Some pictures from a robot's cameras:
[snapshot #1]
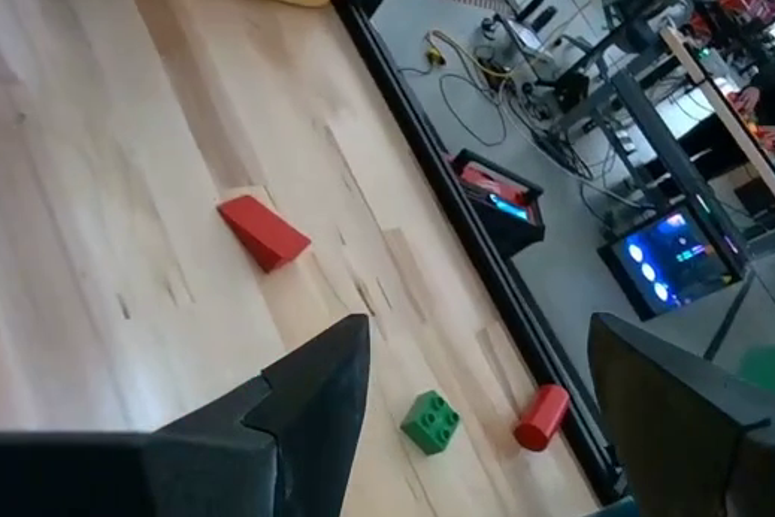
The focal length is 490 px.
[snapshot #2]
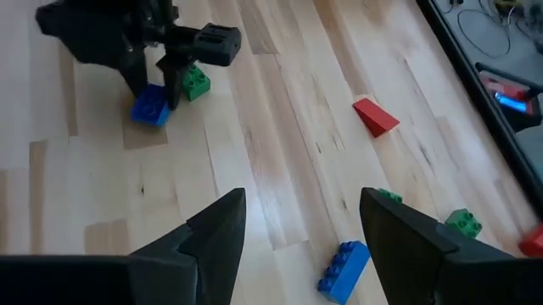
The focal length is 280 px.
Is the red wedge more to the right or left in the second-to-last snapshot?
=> Left.
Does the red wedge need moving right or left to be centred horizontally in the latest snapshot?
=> Left.
